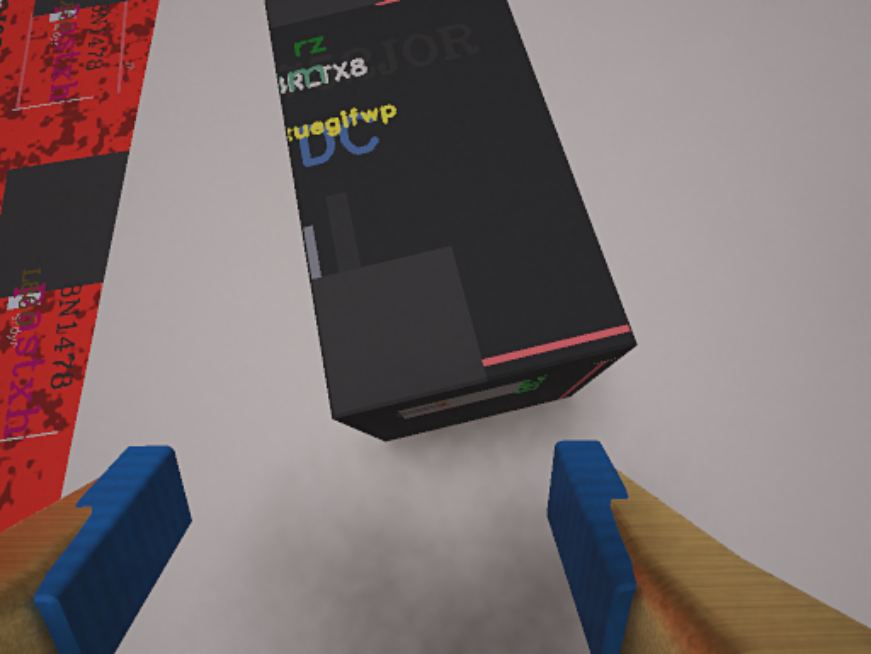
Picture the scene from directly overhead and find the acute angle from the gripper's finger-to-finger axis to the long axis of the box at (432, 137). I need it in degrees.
78 degrees

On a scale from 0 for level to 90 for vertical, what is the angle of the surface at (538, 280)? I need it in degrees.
0 degrees

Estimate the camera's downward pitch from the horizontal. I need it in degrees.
72 degrees

